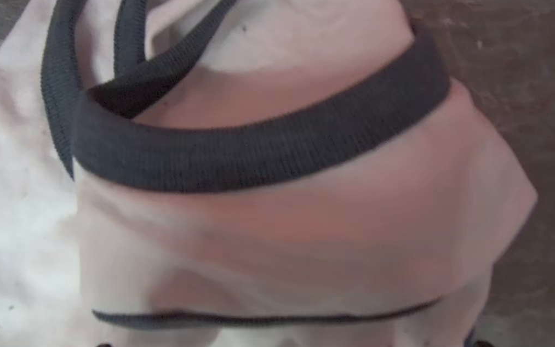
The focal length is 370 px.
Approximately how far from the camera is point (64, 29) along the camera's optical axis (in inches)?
5.44

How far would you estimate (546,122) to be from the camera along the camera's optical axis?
159 mm

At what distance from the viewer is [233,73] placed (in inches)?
5.86

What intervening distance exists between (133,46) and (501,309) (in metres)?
0.174

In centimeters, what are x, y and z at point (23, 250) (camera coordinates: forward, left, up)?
(13.7, 9.2, -2.6)

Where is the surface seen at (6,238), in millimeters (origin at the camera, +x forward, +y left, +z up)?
(138, 99, -22)

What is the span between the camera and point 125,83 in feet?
0.429

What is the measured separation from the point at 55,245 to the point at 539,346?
7.55 inches

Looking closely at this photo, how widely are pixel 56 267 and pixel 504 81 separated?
0.196 meters

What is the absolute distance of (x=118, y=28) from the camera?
0.449ft

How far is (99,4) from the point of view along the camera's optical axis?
5.69 inches

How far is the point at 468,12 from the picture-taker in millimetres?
164

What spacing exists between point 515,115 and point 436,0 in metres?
0.060

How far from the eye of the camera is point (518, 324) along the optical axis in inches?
5.90

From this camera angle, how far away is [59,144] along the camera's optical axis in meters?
0.136

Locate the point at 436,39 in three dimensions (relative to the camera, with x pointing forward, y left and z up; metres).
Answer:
(0.163, -0.072, 0.057)
